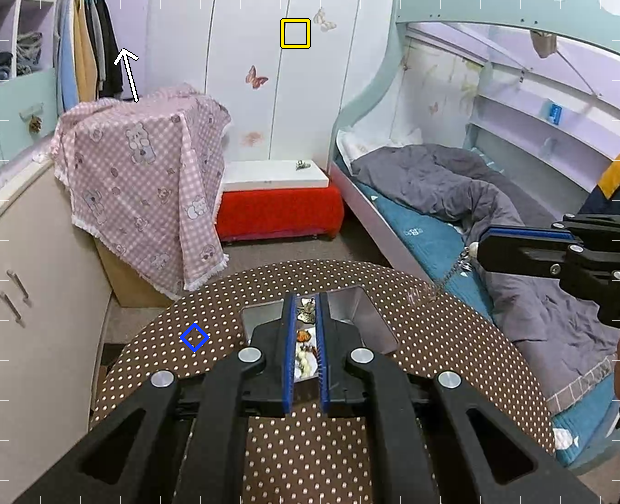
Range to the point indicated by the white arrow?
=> 0.875 metres
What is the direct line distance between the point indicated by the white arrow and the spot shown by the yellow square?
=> 0.906 metres
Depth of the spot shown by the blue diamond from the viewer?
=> 0.310 metres
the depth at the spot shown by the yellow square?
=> 1.165 metres
